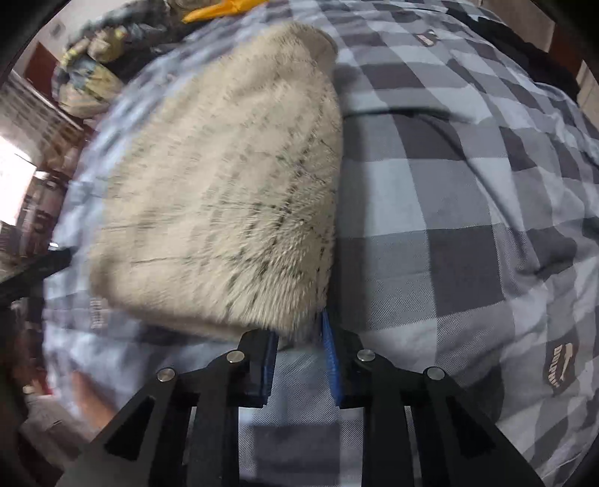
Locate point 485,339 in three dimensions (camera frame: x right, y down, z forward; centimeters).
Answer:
(12.7, 5.7, 11.2)

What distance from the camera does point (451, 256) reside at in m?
0.132

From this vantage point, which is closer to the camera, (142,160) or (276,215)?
(276,215)

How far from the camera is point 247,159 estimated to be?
0.125 metres

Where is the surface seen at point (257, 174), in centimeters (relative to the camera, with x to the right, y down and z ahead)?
(-2.4, -4.5, 12.1)

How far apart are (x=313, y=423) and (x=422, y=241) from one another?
141mm

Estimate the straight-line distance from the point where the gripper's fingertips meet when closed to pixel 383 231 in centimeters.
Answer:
7.8

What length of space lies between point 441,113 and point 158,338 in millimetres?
339

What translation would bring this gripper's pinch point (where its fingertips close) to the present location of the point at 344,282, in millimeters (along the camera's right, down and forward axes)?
(27, -19, 16)

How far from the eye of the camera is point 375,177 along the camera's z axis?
0.158 meters

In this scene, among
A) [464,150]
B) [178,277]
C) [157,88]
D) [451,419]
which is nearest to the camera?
[451,419]

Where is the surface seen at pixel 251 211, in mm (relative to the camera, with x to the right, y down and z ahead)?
(-25, -23, 115)

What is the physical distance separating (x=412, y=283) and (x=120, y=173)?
0.260m

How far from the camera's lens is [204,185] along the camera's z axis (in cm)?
12.6

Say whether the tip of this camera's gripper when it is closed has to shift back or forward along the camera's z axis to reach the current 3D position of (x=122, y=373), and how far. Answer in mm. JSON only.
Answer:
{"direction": "forward", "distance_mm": 41}

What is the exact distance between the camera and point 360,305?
0.455 ft

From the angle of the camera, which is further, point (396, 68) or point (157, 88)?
point (157, 88)

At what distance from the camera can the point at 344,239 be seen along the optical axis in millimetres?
153

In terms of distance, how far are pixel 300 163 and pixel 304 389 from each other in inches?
5.38

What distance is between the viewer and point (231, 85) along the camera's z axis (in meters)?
0.147

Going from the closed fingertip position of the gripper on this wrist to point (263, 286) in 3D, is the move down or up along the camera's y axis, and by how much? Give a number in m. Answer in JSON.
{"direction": "up", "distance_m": 0.023}

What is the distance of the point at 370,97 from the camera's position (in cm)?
17.8

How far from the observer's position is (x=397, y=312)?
13.3 cm

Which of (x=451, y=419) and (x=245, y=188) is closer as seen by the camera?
(x=451, y=419)

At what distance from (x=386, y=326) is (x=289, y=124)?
0.139 metres

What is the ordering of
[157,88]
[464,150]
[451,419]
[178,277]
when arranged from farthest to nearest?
[157,88] > [464,150] > [178,277] > [451,419]
